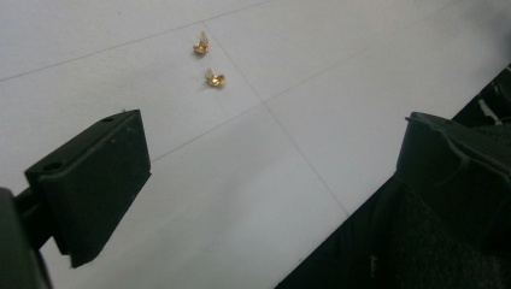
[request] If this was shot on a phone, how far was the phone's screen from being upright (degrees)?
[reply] Approximately 62 degrees
